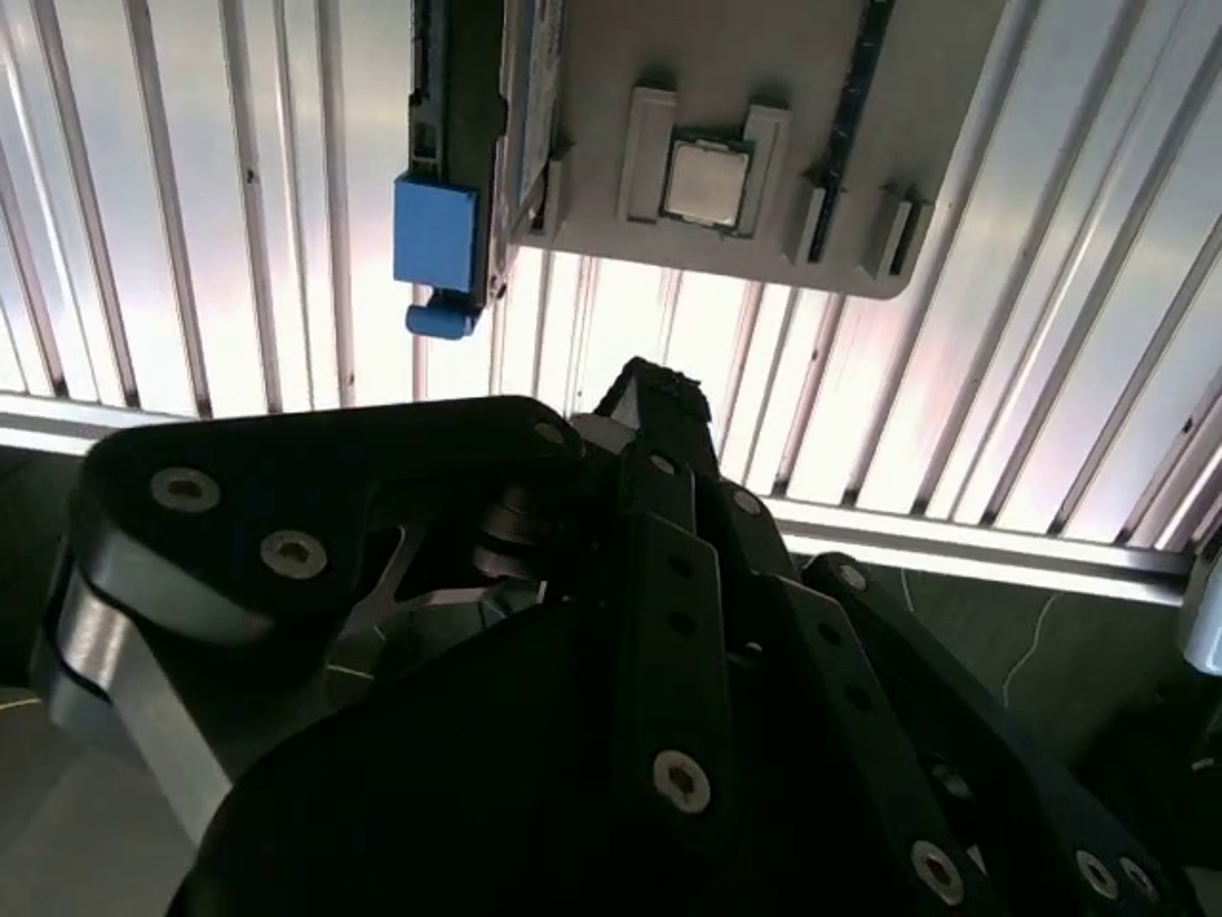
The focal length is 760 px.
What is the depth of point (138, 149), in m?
0.343
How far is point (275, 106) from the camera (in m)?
0.330
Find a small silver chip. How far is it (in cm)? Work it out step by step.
Pixel: (707, 182)
Endpoints: (697, 223), (713, 145)
Size in the image = √((713 − 697)² + (223 − 145)²) = 80 px
True size ≈ 3.2 cm
Distance = focal length × true size ÷ size in the image = 760 × 3.2 ÷ 80 = 30.4 cm
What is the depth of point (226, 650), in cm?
6.8
